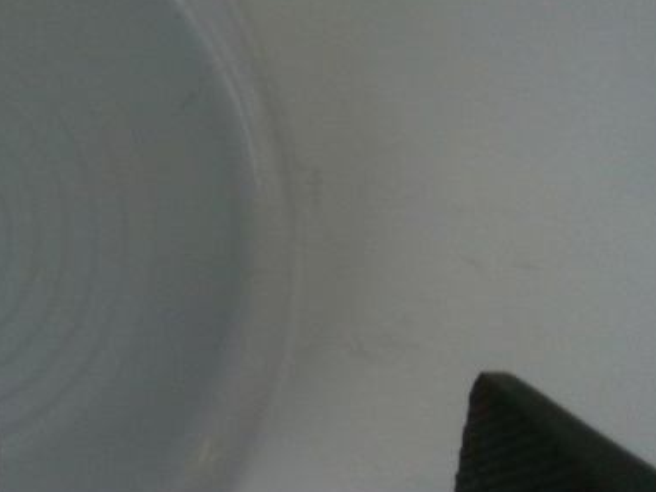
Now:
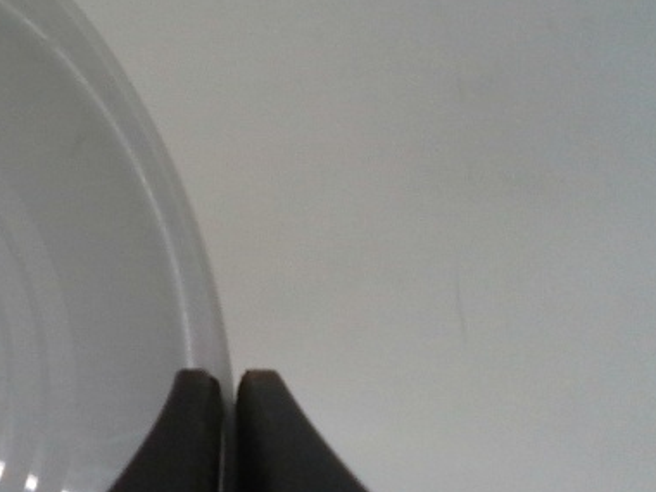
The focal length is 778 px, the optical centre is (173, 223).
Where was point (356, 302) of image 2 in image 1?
out of view
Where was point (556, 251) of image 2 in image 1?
out of view
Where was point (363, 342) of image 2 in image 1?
out of view
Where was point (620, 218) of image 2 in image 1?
out of view
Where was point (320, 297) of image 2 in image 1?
out of view
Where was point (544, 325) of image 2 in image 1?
out of view
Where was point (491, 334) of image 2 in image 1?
out of view
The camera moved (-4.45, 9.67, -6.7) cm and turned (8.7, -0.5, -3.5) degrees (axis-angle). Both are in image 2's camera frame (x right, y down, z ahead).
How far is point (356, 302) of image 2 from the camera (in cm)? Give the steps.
Same point in image 1: out of view, so can't triangulate
Depth by eye: about 22.6 cm
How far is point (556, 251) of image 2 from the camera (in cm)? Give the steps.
Same point in image 1: out of view, so can't triangulate
Depth by eye: about 21.4 cm
